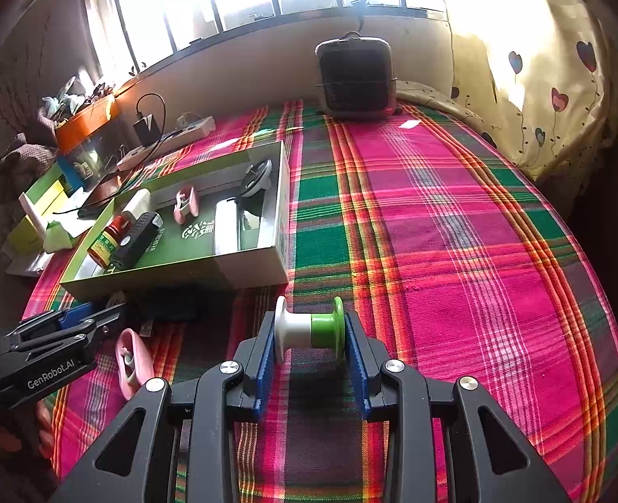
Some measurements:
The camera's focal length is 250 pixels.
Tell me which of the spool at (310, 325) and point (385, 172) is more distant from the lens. Point (385, 172)
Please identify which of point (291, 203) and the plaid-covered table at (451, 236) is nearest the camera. The plaid-covered table at (451, 236)
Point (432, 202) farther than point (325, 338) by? 8.6 centimetres
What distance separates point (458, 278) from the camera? 13.8 centimetres
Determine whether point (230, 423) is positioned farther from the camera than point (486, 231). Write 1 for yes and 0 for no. 0
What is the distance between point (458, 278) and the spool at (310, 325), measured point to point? 10.1 centimetres
